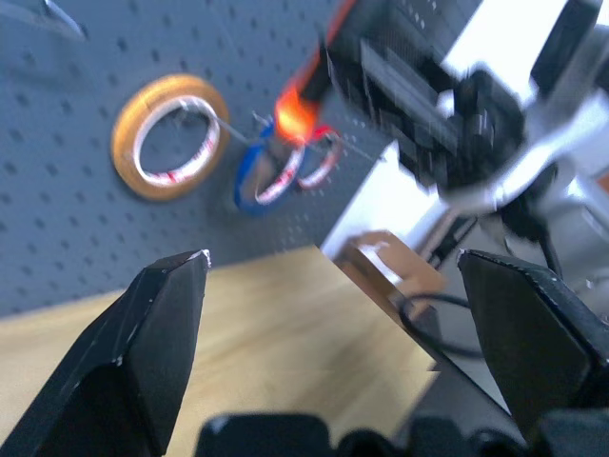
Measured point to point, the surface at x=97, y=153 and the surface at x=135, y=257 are 124 millimetres apart.
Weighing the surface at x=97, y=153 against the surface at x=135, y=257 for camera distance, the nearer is the surface at x=97, y=153.
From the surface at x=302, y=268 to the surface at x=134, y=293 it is 536 millimetres.
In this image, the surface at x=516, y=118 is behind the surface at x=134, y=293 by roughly 103 millimetres.
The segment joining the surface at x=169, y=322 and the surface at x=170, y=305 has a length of 3 millimetres.
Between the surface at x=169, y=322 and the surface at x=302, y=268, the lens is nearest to the surface at x=169, y=322.
